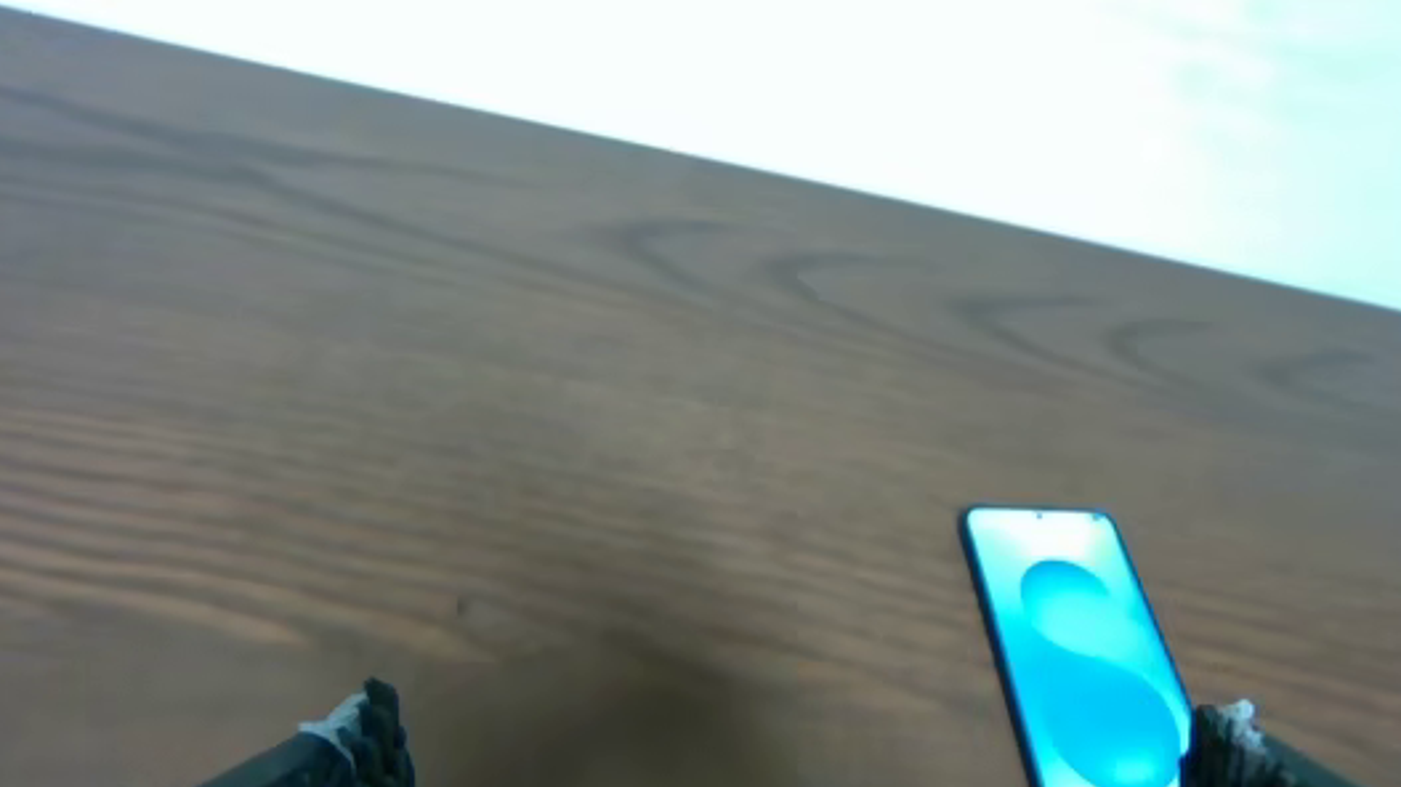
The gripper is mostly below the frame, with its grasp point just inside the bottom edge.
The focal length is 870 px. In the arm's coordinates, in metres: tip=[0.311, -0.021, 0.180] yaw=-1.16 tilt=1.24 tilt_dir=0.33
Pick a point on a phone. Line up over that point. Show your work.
Phone: pixel (1088, 684)
Spot straight below the gripper: below the image
Offset right in the image ≈ 0.156 m
Offset up in the image ≈ 0.127 m
Image right, in the arm's axes = (cos(yaw), sin(yaw)) = (cos(-1.16), sin(-1.16)) = (0.399, -0.917)
Image up, in the arm's axes = (-sin(yaw), cos(yaw)) = (0.917, 0.399)
Move = offset right * image right + offset up * image up = 0.156 * (0.399, -0.917) + 0.127 * (0.917, 0.399) = (0.179, -0.092) m
Target = tip + move = (0.311, -0.021) + (0.179, -0.092) = (0.490, -0.113) m
Length of the move = sqrt(0.179^2 + (-0.092)^2) = 0.201 m
Already lined up (within 0.02 m)? 0.201 >= 0.02, so no
